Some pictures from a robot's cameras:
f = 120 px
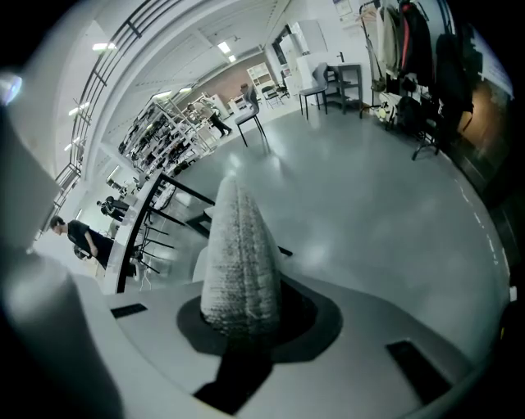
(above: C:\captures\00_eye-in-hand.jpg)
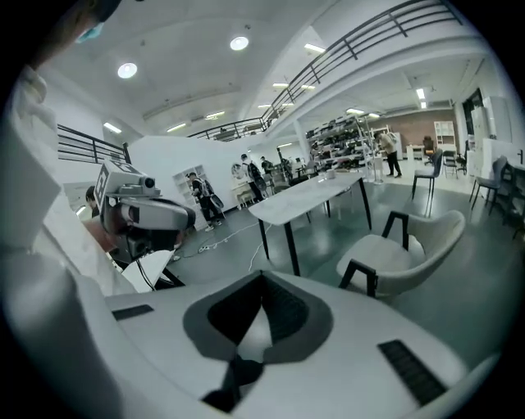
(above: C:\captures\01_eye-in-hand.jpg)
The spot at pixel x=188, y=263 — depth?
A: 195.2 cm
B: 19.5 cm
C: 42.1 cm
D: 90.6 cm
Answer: A
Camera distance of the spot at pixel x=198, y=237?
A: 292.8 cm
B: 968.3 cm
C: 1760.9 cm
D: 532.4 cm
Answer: A
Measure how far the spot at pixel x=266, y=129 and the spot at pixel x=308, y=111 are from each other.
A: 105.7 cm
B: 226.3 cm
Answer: B
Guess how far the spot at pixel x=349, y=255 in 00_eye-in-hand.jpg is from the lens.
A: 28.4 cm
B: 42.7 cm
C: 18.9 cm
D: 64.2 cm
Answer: D
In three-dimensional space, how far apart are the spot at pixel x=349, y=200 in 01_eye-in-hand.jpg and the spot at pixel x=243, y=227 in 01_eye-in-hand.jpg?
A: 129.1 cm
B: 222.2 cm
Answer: B
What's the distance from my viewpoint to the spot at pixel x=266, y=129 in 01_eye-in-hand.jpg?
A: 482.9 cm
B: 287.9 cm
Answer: A
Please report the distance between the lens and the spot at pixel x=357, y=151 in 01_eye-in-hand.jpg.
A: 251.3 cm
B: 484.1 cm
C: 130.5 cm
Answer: A
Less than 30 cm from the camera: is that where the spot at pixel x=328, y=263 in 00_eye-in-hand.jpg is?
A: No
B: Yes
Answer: A
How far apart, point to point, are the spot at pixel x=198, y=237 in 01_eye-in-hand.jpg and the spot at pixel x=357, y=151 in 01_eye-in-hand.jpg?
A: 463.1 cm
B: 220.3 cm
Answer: A
